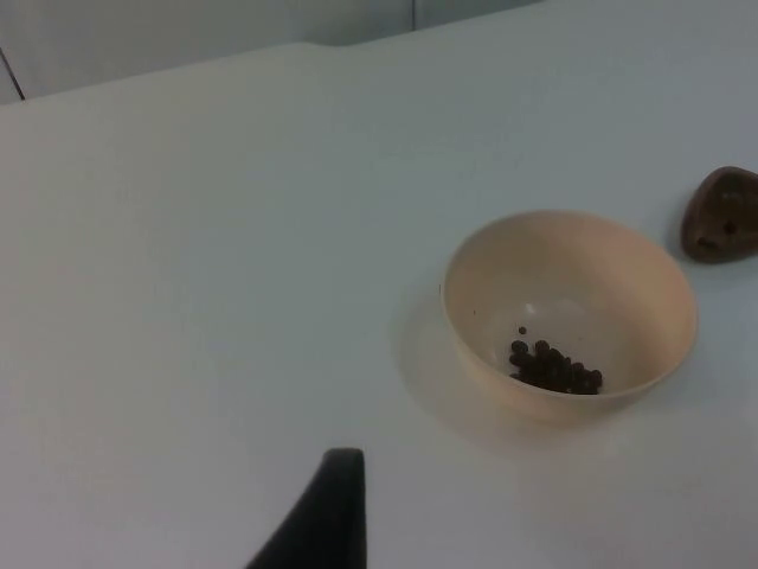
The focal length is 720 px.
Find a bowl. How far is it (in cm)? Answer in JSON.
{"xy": [593, 289], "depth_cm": 49.5}
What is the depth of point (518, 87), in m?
0.687
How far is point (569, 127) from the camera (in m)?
0.643
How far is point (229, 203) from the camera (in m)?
0.590
